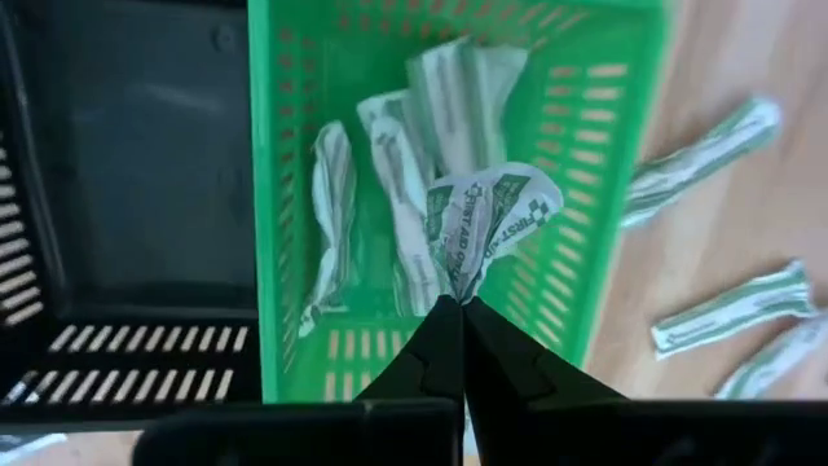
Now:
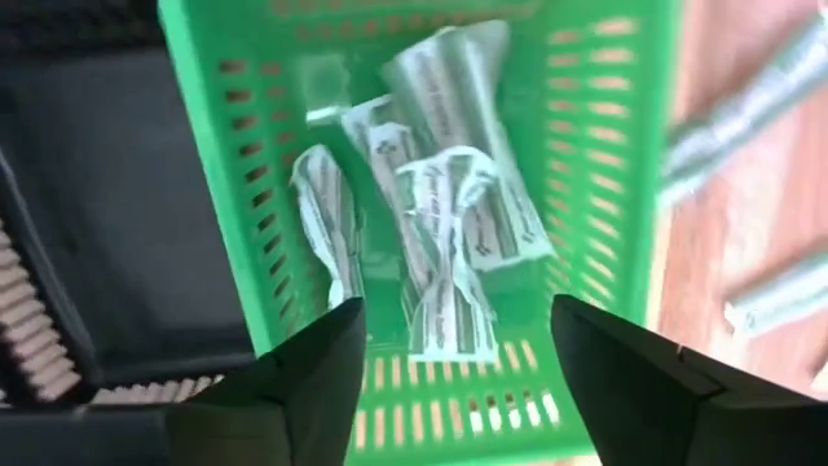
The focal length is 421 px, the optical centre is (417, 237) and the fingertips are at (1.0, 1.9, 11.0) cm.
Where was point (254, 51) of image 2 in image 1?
[303, 25]
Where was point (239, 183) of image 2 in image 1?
[276, 138]
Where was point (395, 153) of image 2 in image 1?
[394, 145]
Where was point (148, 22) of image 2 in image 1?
out of view
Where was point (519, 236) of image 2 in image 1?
[500, 232]
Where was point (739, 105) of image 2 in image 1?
[687, 157]
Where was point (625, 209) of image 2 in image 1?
[595, 221]
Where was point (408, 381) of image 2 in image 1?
[378, 352]
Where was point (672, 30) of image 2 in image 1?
[656, 82]
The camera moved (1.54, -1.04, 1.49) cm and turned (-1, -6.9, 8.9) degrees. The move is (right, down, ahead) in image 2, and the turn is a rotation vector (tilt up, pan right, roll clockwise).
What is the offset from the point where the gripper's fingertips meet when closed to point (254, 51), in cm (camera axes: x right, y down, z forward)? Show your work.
Same point in image 1: (303, 25)
Lens distortion: small
Without the rotation = (303, 25) rotated by (1, 6.9, -8.9) degrees = (324, 38)
Parallax in x = 324 - 254 = 70 px
Pixels from centre = 324 - 417 = -93 px
Depth = (focal length * move right - pixels from centre * move ahead) / parallax = (421 * 1.54 - (-93) * 1.49) / 70 = (648.34 - (-138.57)) / 70 = 786.91 / 70 = 11.2 cm
Right of the camera = (x - centre x) * depth / focal length = (254 - 417) * 11.2 / 421 = -4.3 cm
Down from the camera = (y - centre y) * depth / focal length = (51 - 237) * 11.2 / 421 = -4.9 cm
Offset = (right, down, depth) - fingertips = (-4.3, -4.9, 11.2) - (1.0, 1.9, 11.0) = (-5.3, -6.8, 0.2) cm
Would the fingertips close on that exact spot? no
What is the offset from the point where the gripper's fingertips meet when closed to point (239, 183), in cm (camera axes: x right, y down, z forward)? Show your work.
Same point in image 1: (276, 138)
Lens distortion: small
Without the rotation = (276, 138) rotated by (1, 6.9, -8.9) degrees = (316, 152)
Parallax in x = 316 - 239 = 77 px
Pixels from centre = 316 - 417 = -101 px
Depth = (focal length * move right - pixels from centre * move ahead) / parallax = (421 * 1.54 - (-101) * 1.49) / 77 = (648.34 - (-150.49)) / 77 = 798.83 / 77 = 10.4 cm
Right of the camera = (x - centre x) * depth / focal length = (239 - 417) * 10.4 / 421 = -4.4 cm
Down from the camera = (y - centre y) * depth / focal length = (183 - 237) * 10.4 / 421 = -1.3 cm
Offset = (right, down, depth) - fingertips = (-4.4, -1.3, 10.4) - (1.0, 1.9, 11.0) = (-5.4, -3.2, -0.6) cm
Would the fingertips close on that exact spot? no
